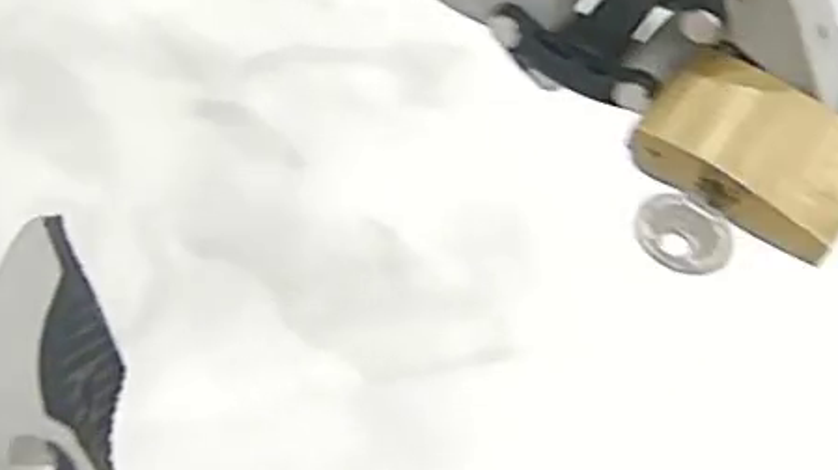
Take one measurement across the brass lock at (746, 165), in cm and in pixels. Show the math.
True span: about 3.0 cm
Endpoints: (719, 212), (792, 88)
Span in the image = sqrt((792 - 719)^2 + (212 - 88)^2) = 144 px
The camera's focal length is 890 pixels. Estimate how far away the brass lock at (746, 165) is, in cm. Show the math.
Distance = focal length * true span / span in the image = 890 * 3.0 / 144 = 18.5 cm
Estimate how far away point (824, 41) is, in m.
0.190
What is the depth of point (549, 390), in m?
0.338
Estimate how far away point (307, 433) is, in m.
0.294
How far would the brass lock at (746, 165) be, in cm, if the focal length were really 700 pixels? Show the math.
Distance = focal length * true span / span in the image = 700 * 3.0 / 144 = 14.6 cm
